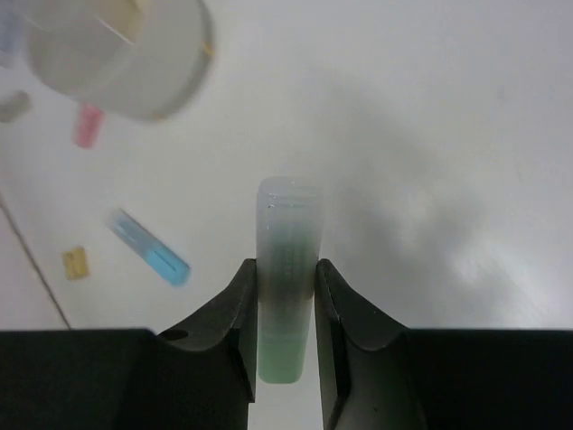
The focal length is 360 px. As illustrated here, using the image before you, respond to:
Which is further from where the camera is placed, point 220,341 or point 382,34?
point 382,34

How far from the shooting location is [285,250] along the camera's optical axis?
13.1 centimetres

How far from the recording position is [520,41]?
25.6cm

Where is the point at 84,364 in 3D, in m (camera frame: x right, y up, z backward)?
(-0.018, -0.014, -0.032)

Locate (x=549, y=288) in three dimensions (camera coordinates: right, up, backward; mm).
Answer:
(181, -51, -237)

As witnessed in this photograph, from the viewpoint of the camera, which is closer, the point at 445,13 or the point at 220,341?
the point at 220,341

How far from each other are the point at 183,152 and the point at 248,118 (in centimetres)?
8.1

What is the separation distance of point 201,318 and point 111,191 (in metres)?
0.381

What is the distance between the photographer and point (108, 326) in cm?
40.3

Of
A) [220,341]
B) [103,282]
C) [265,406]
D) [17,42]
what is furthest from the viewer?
[17,42]

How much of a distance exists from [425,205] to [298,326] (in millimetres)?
171

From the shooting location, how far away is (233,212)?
13.63 inches

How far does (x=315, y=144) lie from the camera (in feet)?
1.038

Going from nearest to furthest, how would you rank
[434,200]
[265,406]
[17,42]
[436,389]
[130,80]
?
[436,389] < [434,200] < [130,80] < [265,406] < [17,42]

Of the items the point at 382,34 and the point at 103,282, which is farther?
the point at 103,282

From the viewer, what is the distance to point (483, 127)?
10.31 inches

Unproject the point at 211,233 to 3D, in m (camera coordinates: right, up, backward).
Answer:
(-0.075, -0.018, -0.355)

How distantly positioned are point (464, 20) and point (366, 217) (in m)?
0.171

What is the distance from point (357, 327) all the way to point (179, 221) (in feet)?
1.051

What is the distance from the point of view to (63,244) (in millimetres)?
446

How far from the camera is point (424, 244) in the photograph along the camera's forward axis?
0.273 meters

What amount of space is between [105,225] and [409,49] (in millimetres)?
369

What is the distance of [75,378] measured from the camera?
0.031 meters
